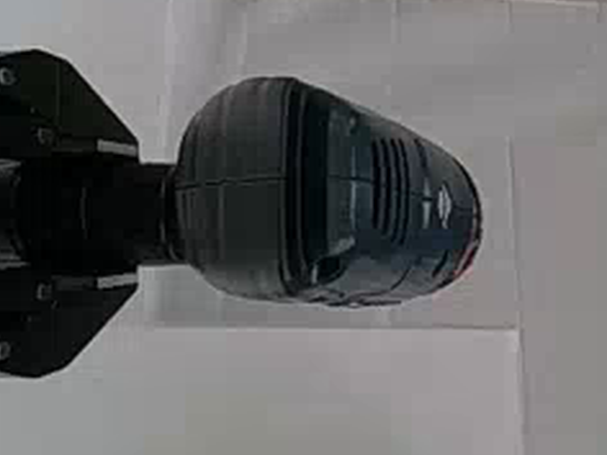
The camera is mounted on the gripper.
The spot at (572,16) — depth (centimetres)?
It's 106.2 centimetres away.
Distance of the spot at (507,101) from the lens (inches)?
The depth is 40.5 inches.
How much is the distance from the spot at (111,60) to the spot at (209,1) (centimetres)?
Estimated: 37.4 centimetres.
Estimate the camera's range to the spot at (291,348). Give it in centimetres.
Depth: 37.7 centimetres.
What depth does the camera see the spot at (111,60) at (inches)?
I'd say 29.3 inches.
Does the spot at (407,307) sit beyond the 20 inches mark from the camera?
yes
